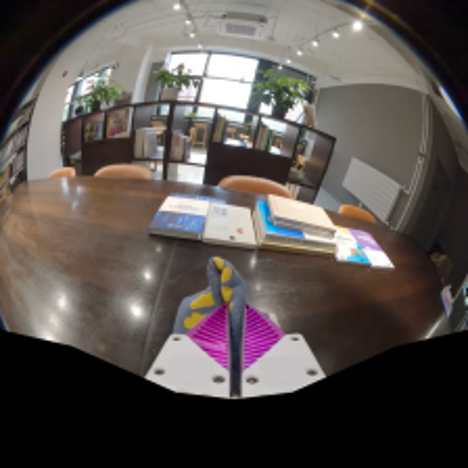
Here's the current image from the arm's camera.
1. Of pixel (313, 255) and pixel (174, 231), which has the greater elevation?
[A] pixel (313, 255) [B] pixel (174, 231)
B
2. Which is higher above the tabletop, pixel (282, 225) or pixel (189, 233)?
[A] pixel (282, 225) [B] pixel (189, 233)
A
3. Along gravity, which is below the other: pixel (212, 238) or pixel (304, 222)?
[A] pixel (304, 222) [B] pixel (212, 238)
B
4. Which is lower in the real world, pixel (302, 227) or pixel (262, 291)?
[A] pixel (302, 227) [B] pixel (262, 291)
B
